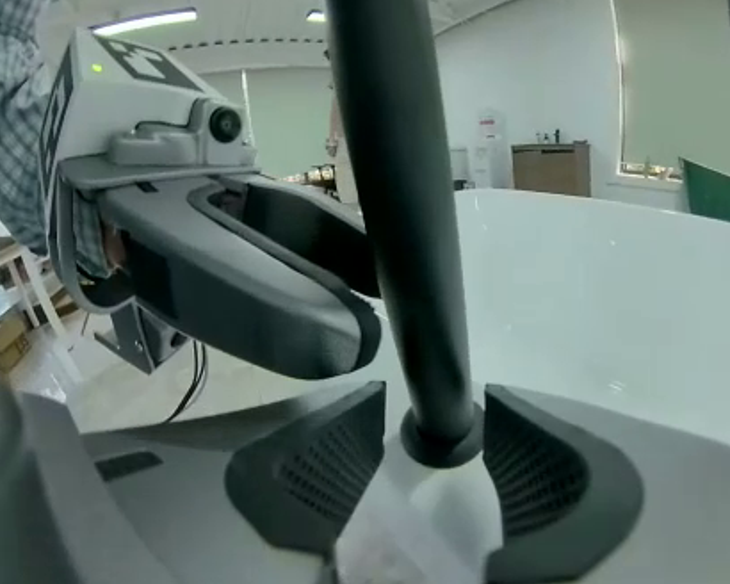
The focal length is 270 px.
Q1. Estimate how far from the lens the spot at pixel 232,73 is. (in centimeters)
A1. 356.5 cm.

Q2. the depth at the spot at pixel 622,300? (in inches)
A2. 18.2 in.

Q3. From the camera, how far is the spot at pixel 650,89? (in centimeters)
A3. 119.5 cm.

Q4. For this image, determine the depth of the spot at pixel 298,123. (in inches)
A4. 166.1 in.

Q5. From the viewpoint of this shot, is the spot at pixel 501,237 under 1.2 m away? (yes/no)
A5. Yes.

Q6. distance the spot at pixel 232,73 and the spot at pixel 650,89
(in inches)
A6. 232.8 in.

